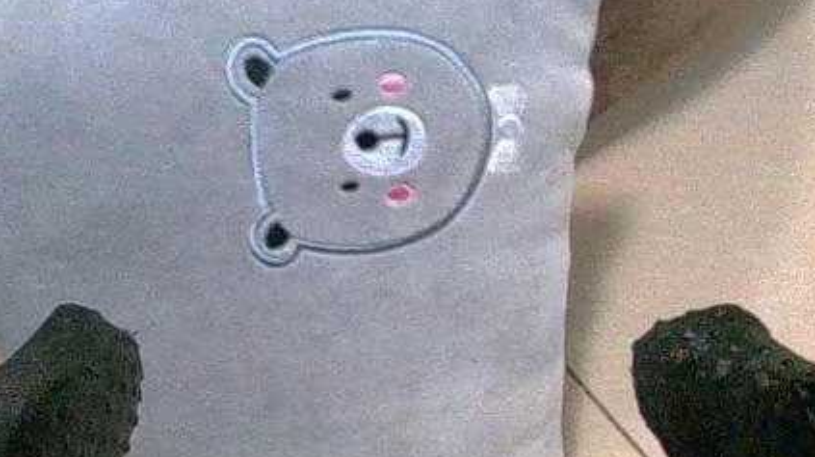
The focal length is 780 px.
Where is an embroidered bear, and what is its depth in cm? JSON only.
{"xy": [370, 116], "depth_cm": 23.2}
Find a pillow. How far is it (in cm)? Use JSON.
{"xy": [276, 139], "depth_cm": 22.7}
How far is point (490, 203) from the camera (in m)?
0.255
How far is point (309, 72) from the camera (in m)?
0.225
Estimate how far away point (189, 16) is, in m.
0.227
